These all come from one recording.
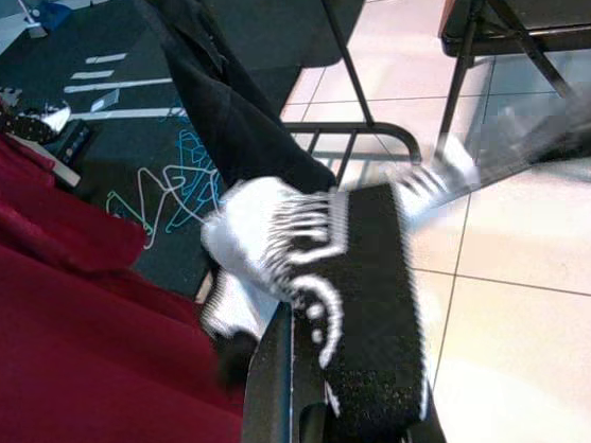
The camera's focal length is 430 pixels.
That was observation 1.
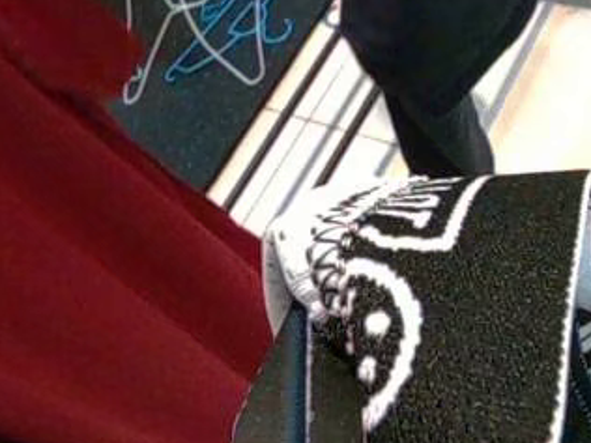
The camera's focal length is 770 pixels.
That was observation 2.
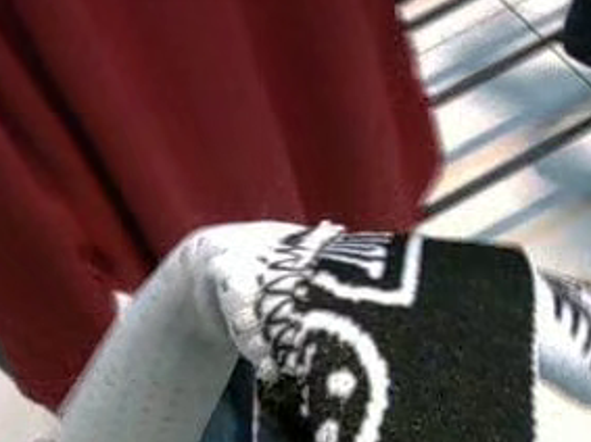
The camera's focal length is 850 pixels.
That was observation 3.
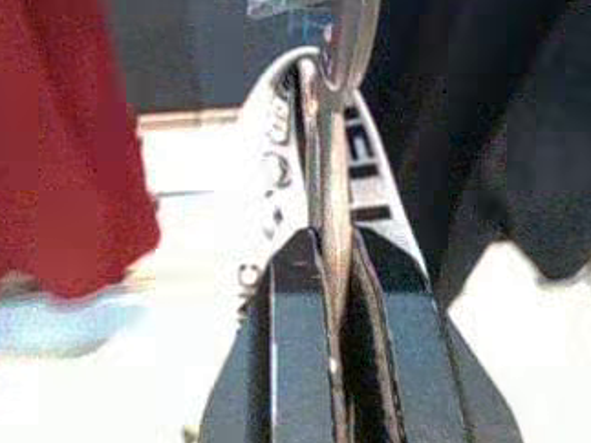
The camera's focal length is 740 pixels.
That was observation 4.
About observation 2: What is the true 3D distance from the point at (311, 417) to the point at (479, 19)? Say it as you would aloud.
nineteen inches

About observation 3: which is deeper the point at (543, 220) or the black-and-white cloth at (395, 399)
the point at (543, 220)

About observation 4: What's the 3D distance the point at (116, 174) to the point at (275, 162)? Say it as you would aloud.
twenty-four inches

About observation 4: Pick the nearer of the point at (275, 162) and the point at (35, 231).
the point at (275, 162)

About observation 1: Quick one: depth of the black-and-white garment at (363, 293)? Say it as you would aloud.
three inches

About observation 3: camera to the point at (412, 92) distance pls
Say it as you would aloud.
twenty-five inches

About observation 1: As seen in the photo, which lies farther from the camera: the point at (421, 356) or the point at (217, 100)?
the point at (217, 100)

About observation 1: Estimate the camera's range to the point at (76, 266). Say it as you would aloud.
nineteen inches

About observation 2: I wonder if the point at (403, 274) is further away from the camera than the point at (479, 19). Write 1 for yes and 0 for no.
0

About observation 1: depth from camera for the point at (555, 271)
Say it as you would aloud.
thirty-five inches

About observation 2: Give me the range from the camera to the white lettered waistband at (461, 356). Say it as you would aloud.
three inches

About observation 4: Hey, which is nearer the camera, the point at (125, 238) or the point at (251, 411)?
the point at (251, 411)

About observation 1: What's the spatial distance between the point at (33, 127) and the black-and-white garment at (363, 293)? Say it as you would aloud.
fifty-nine inches

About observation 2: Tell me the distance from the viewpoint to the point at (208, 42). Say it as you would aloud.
fifty-four inches

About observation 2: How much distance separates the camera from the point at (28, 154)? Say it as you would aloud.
sixteen inches

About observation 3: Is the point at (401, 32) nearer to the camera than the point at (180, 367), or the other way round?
the point at (180, 367)

